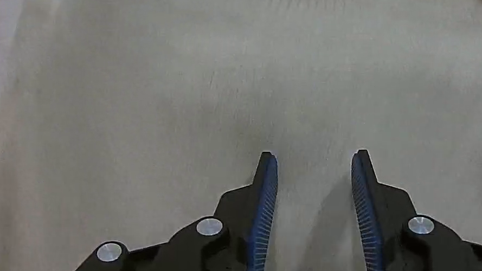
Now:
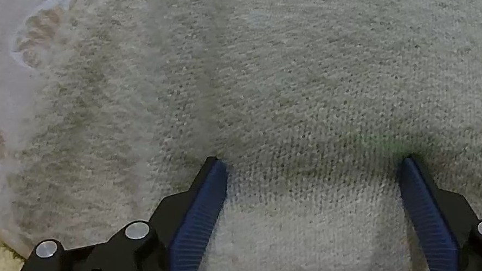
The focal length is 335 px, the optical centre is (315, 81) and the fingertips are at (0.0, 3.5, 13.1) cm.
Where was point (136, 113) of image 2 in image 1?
[43, 234]
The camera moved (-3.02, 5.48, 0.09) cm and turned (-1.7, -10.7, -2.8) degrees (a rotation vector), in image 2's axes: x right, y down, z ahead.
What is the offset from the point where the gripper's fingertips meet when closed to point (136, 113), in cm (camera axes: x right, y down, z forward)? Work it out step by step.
Same point in image 1: (43, 234)
Lens distortion: too large to triangulate
Estimated depth: about 11.9 cm
Right of the camera: about -7.1 cm
Down from the camera: about 1.2 cm
Offset = (right, down, depth) - fingertips = (-7.1, 1.2, 11.9) - (0.0, 3.5, 13.1) = (-7.1, -2.3, -1.2) cm
If I closed now, would that point be between the fingertips? no
